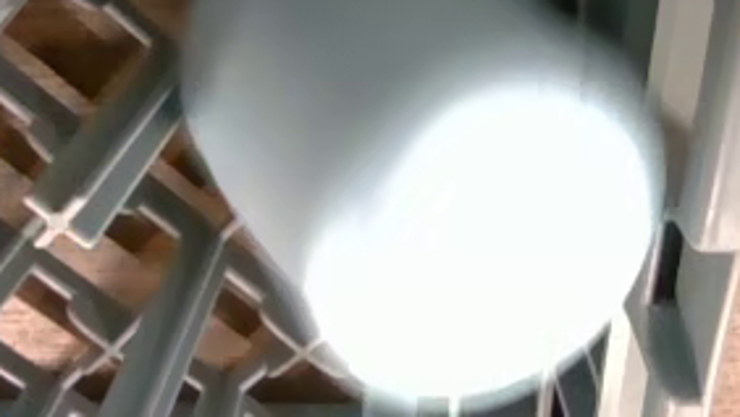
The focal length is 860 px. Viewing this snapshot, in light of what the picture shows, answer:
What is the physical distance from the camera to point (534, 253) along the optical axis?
0.414ft

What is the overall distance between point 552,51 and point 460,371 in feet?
0.17

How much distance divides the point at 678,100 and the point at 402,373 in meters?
0.07

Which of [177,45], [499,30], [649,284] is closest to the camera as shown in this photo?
[499,30]

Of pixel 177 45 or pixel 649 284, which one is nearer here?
pixel 649 284

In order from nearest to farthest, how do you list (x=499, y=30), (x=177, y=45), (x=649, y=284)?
(x=499, y=30) < (x=649, y=284) < (x=177, y=45)

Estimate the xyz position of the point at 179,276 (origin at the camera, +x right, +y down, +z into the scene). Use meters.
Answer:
(-0.046, 0.017, 0.217)

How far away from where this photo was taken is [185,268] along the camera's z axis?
220mm

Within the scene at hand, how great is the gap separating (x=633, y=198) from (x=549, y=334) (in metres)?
0.03

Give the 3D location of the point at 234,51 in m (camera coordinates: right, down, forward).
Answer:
(-0.024, -0.028, 0.157)

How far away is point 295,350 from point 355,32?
0.14 meters

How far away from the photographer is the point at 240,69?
15.5 centimetres

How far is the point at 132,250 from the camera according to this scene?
0.838 ft

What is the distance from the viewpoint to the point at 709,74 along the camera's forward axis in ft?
0.40

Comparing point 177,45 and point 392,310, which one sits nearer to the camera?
point 392,310

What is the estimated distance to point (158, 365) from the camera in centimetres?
18.7

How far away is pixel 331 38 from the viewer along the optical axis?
0.447 ft

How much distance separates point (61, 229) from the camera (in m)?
0.14

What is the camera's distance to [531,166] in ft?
0.40

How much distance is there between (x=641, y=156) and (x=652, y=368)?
4.4cm

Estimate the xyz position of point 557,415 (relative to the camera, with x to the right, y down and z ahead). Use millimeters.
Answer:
(57, 62, 251)

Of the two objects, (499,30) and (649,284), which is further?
(649,284)
